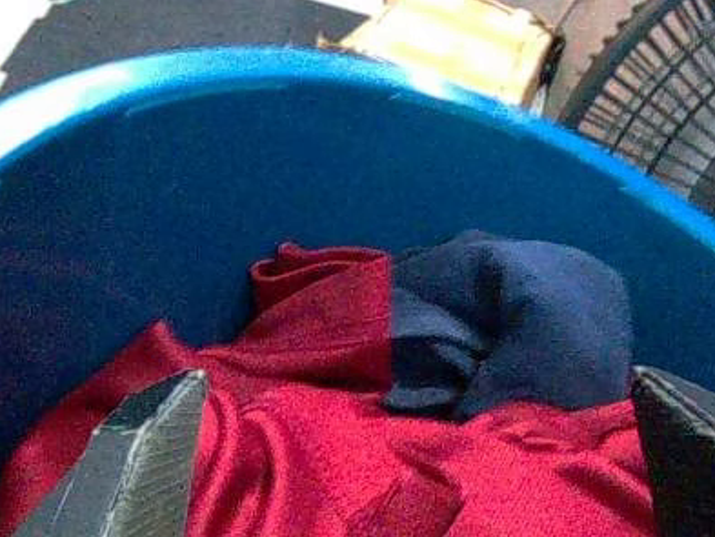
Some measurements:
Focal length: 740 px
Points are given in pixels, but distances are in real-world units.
The vector from the spot at pixel (508, 399) to the spot at pixel (712, 412) has a length of 13.5 centimeters.
The vector from the spot at pixel (552, 139) to the spot at pixel (361, 161) has a length of 6.5 centimeters.
The vector from the spot at pixel (523, 128) to the spot at pixel (353, 162) has a length of 5.7 centimeters.
From the lens, the spot at pixel (552, 139) is about 25.3 centimeters away.
